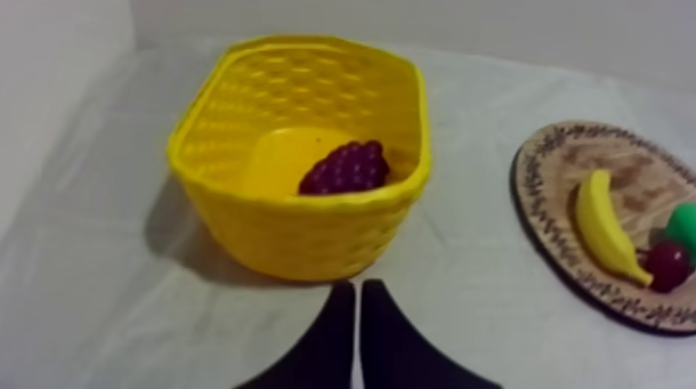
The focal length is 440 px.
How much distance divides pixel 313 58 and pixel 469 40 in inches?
12.42

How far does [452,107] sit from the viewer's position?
54.8 centimetres

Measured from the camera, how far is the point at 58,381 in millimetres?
273

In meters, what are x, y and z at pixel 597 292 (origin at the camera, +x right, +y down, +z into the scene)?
(0.222, 0.087, 0.341)

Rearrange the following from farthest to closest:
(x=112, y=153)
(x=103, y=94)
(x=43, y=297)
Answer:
(x=103, y=94) > (x=112, y=153) > (x=43, y=297)

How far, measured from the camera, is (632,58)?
0.62 m

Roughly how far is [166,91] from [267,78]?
0.19 metres

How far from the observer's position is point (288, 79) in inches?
17.82

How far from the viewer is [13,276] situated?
0.33 metres

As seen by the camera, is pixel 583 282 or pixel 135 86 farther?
pixel 135 86

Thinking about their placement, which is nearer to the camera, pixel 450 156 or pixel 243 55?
pixel 243 55

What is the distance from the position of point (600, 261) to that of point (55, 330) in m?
0.50

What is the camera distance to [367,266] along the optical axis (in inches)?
14.51

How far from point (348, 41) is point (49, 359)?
0.41m

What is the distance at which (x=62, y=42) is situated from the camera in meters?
0.46

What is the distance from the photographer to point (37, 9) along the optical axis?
390 mm

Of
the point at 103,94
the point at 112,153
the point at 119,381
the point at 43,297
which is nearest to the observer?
the point at 119,381

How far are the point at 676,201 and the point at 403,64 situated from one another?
1.205 feet

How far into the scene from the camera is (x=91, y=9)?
0.51 metres

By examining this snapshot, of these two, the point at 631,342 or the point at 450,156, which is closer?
the point at 631,342

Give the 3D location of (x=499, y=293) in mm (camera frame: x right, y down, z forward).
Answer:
(129, 85, 355)

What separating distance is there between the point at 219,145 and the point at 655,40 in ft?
2.35

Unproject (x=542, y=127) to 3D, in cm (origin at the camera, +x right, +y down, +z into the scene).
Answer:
(23.9, -8.3, 50.2)
